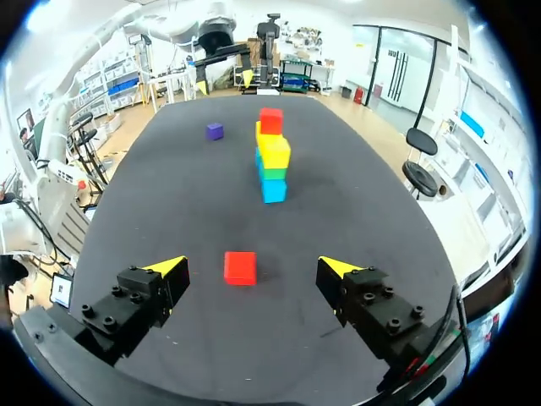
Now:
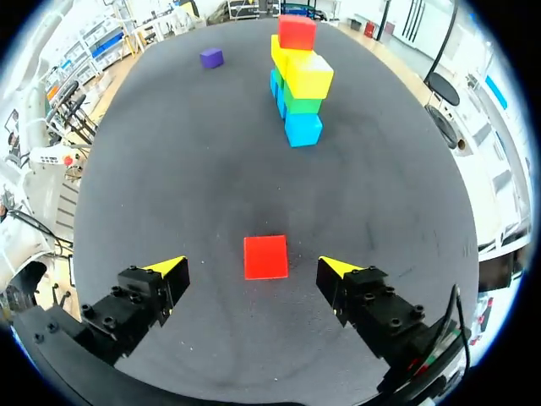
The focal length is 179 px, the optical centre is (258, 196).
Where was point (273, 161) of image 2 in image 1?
[251, 212]
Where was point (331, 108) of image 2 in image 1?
[298, 174]
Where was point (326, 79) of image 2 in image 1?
[286, 156]
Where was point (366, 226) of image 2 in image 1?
[319, 257]
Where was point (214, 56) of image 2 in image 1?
[216, 130]
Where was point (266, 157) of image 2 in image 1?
[246, 209]
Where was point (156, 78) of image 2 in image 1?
[169, 137]
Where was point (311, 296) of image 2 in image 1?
[274, 305]
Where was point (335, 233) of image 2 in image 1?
[293, 261]
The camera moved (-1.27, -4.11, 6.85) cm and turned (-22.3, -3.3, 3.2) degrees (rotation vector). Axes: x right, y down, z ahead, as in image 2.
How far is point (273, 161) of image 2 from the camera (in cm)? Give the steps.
Same point in image 1: (251, 212)
Lens distortion: small
Without the rotation = (251, 212) rotated by (22.3, 3.3, -3.2) degrees = (260, 141)
Shift in y = 141 - 161 = -20 px
Pixels from centre = 141 - 196 = -55 px
Depth = (focal length * move down - pixels from centre * move ahead) / shift = (179 * (-4.11) - (-55) * 6.85) / (-20) = (-735.69 - (-376.75)) / (-20) = -358.94 / (-20) = 17.9 cm
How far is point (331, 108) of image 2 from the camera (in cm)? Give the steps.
Same point in image 1: (298, 174)
Lens distortion: too large to triangulate
Depth: about 20.3 cm
